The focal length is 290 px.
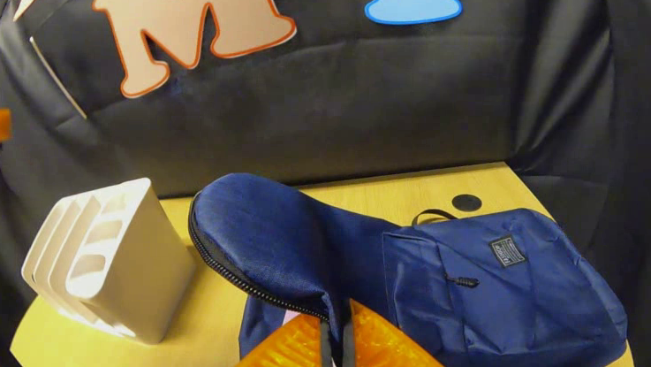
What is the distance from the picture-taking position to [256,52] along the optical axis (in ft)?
1.37

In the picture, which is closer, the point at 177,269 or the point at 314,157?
the point at 177,269

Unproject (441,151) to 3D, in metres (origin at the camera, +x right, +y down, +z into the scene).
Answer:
(0.222, -0.070, 0.509)

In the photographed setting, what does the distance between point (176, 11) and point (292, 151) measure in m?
0.39

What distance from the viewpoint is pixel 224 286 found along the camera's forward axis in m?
0.42

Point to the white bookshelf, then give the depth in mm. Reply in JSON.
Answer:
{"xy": [120, 268], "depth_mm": 292}

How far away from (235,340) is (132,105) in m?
0.55

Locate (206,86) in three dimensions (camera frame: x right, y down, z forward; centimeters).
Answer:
(-22.0, -20.1, 45.9)

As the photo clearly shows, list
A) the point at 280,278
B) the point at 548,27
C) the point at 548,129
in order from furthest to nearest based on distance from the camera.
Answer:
the point at 548,129
the point at 548,27
the point at 280,278

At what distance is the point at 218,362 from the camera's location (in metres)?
0.29

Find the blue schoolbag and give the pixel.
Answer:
(500, 294)

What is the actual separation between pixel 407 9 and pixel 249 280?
457mm

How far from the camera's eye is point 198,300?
39.6 centimetres

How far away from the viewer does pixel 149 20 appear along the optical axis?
366mm

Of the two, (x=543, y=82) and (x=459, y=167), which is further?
(x=459, y=167)

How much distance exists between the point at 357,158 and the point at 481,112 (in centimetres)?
25.9

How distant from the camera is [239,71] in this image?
1.441 feet

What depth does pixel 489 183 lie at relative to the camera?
1.578 feet

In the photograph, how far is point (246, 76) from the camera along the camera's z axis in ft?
1.46
